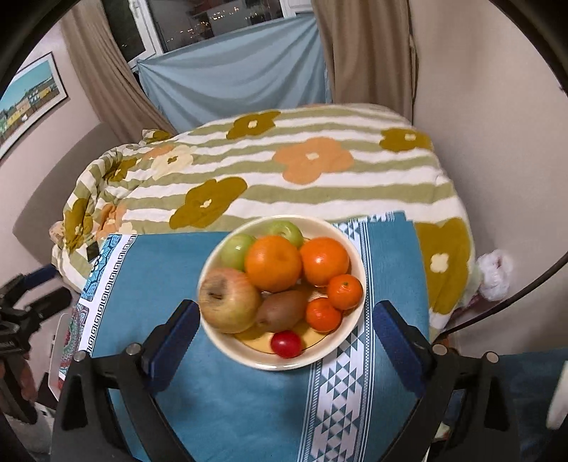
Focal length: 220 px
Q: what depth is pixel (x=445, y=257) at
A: 40.8cm
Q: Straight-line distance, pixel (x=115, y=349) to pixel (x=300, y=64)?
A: 156.2cm
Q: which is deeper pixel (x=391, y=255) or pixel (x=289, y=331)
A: pixel (x=391, y=255)
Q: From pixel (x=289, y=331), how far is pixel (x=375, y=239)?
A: 16.9cm
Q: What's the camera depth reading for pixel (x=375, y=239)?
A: 28.1cm
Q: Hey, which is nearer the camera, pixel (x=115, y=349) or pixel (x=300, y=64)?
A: pixel (x=115, y=349)
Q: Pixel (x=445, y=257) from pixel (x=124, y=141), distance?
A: 209.6cm
